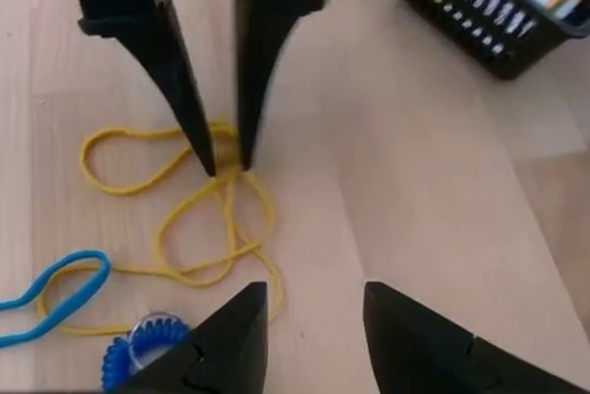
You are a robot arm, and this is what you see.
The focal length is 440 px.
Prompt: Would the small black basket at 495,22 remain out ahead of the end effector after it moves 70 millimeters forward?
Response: Yes

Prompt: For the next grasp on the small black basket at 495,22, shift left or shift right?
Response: right

